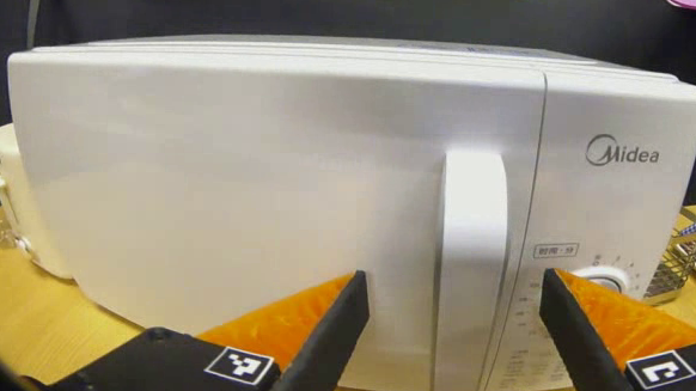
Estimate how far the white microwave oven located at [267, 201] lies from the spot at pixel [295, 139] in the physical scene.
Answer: 1.3 inches
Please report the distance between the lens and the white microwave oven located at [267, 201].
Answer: 5.9 inches
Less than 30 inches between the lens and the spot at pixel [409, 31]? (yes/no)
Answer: yes
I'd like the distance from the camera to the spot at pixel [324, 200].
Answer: 5.6 inches
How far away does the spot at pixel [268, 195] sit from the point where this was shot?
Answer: 5.9 inches
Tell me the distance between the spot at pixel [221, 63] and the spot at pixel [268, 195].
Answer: 2.3 inches
